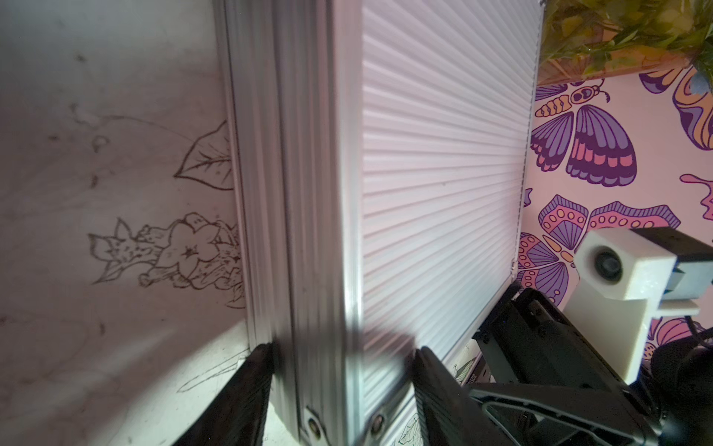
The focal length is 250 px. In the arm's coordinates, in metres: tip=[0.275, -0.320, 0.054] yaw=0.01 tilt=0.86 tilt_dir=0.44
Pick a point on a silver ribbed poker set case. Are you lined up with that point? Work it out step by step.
Silver ribbed poker set case: pixel (424, 193)
Spot straight below the gripper: (345, 360)
Gap right in the image ~ 0.012 m
Gap up in the image ~ 0.059 m
Image right, in the arm's axes = (cos(yaw), sin(yaw)) = (cos(0.01), sin(0.01)) = (1.000, 0.010)
Image up, in the arm's axes = (-sin(yaw), cos(yaw)) = (-0.010, 1.000)
Move = gap right * image right + gap up * image up = 0.012 * (1.000, 0.010) + 0.059 * (-0.010, 1.000) = (0.011, 0.059) m
Target = tip + move = (0.275, -0.320) + (0.011, 0.059) = (0.286, -0.261) m
Length of the move = sqrt(0.011**2 + 0.059**2) = 0.060 m
Lined up (within 0.02 m)? 0.060 >= 0.02, so no
